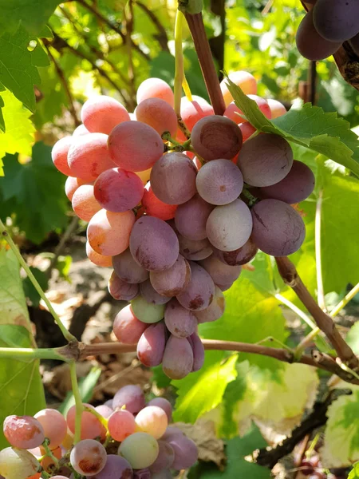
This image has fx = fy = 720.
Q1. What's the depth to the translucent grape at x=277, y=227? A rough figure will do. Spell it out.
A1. Twelve inches.

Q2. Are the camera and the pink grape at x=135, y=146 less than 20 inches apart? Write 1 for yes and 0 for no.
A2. 1

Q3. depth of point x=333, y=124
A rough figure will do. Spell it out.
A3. Twelve inches.

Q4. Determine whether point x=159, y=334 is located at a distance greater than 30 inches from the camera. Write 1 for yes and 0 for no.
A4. 0

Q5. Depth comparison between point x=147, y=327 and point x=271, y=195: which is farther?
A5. Point x=147, y=327.

